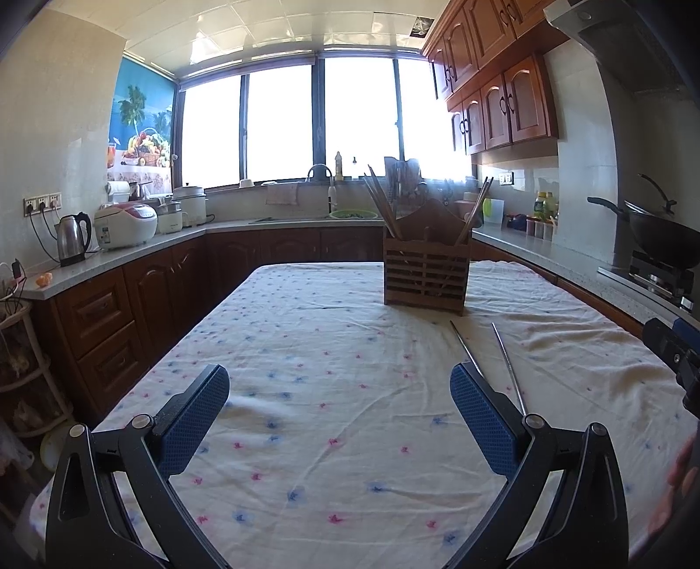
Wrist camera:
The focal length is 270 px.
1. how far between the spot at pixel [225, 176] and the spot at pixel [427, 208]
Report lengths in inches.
83.9 inches
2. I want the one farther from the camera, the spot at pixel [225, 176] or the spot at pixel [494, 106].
the spot at pixel [225, 176]
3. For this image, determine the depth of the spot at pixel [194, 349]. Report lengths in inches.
12.7 inches
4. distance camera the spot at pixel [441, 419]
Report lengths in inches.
8.1 inches
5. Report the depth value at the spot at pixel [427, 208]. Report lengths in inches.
17.6 inches
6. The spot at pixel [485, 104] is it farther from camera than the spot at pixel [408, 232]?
yes
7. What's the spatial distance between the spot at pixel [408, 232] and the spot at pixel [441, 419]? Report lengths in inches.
13.5 inches
